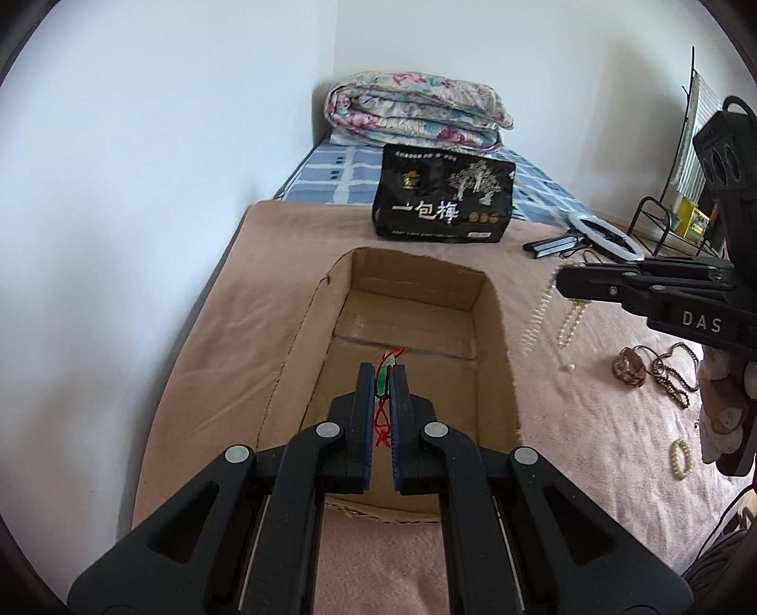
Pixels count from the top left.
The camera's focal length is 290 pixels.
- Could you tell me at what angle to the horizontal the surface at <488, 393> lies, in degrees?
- 81°
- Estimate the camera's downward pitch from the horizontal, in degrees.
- 44°
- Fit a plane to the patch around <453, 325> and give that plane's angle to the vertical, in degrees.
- 88°
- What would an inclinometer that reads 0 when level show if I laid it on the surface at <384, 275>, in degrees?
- 78°
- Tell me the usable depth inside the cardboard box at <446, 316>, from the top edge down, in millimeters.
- 52 millimetres
